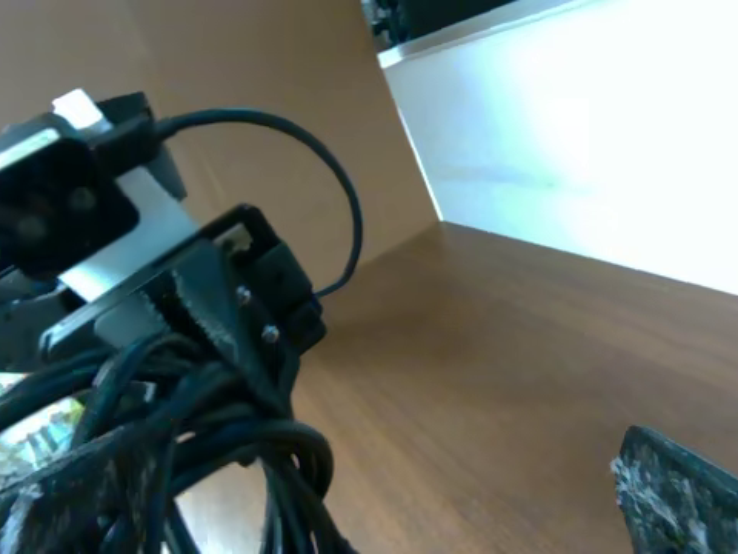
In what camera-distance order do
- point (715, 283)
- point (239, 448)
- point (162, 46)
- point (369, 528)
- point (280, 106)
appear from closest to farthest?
point (239, 448) < point (369, 528) < point (715, 283) < point (162, 46) < point (280, 106)

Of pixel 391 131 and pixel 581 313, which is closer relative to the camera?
pixel 581 313

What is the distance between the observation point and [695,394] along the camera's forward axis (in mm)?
483

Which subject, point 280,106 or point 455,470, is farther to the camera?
point 280,106

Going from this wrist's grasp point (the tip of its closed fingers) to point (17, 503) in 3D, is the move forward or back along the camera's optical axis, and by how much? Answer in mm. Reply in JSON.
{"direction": "back", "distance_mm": 29}

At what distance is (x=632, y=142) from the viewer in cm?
60.3

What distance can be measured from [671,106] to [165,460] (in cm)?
61.9

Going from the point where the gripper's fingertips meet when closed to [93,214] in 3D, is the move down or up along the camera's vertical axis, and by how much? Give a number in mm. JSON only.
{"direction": "up", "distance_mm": 56}

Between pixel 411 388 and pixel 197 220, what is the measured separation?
1.765 feet

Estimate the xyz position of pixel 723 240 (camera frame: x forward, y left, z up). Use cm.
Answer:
(55.9, -41.1, 4.2)

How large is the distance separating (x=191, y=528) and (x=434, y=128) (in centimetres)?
79.4

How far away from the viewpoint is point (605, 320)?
0.635m

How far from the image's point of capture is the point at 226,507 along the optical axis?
61.6 centimetres

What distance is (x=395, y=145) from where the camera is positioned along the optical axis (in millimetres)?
1088

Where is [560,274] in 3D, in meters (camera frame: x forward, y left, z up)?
(0.771, -0.301, 0.004)

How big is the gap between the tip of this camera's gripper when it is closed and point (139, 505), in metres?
0.044

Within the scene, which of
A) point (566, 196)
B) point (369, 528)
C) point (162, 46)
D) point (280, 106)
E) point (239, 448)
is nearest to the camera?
point (239, 448)

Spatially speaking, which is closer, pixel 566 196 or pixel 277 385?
pixel 277 385

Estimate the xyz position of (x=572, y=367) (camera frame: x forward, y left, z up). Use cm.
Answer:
(58.6, -24.4, -10.7)

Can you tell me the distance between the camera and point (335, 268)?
3.572 ft

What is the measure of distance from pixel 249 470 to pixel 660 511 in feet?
2.138

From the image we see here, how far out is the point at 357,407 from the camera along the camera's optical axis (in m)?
0.686

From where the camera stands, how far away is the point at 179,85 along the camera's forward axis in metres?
0.893

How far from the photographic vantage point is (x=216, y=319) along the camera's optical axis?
0.169 metres

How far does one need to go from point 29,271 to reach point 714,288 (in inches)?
27.33

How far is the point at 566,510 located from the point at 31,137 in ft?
1.533

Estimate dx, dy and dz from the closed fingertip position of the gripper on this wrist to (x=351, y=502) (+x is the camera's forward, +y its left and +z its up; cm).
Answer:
(44.8, 2.2, -21.0)
